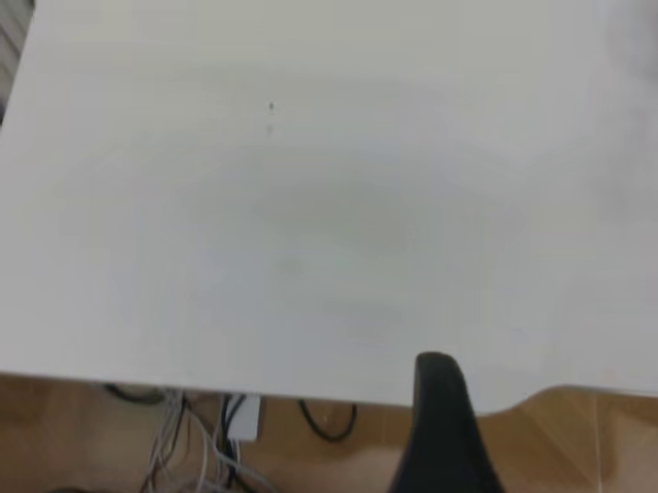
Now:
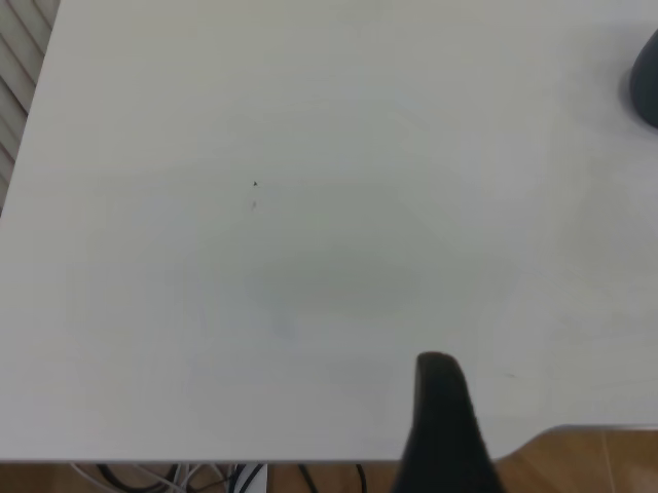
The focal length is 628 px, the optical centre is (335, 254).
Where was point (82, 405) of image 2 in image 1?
[84, 324]
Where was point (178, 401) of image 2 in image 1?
[180, 328]
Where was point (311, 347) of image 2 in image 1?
[316, 287]
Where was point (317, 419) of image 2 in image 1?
[317, 358]
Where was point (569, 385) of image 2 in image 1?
[573, 346]
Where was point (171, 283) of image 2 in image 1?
[178, 209]
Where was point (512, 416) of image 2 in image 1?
[513, 371]
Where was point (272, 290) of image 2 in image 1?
[282, 225]
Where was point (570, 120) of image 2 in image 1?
[608, 69]
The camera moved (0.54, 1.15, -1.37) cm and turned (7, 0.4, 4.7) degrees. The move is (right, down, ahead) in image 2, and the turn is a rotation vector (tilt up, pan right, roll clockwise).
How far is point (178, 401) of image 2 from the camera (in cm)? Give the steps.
In image 1: (180, 328)
Lens distortion: small
Without the rotation = (180, 328) rotated by (-7, -0.4, -4.7) degrees = (182, 421)
Disparity in y = 421 − 401 = 20 px
Pixels from centre = 421 − 254 = 167 px
Depth = (focal length × move down − pixels from centre × move ahead) ÷ disparity = (628 × 1.15 − 167 × (-1.37)) ÷ 20 = (722.2 − (-228.79)) ÷ 20 = 950.99 ÷ 20 = 47.5 cm
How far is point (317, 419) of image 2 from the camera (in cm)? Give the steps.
In image 1: (317, 358)
Lens distortion: small
Without the rotation = (317, 358) rotated by (-7, -0.4, -4.7) degrees = (324, 440)
Disparity in y = 440 − 419 = 21 px
Pixels from centre = 440 − 254 = 186 px
Depth = (focal length × move down − pixels from centre × move ahead) ÷ disparity = (628 × 1.15 − 186 × (-1.37)) ÷ 21 = (722.2 − (-254.82)) ÷ 21 = 977.02 ÷ 21 = 46.5 cm
